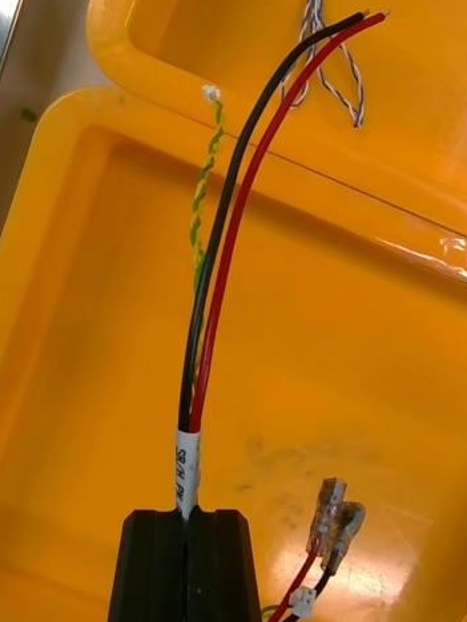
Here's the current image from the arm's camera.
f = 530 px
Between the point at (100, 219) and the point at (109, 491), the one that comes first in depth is the point at (100, 219).
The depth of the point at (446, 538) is 33.5 centimetres.
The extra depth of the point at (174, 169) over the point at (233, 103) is 6.8 centimetres.
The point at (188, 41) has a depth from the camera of 24.2 centimetres.
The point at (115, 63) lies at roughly 18.5 centimetres from the camera.
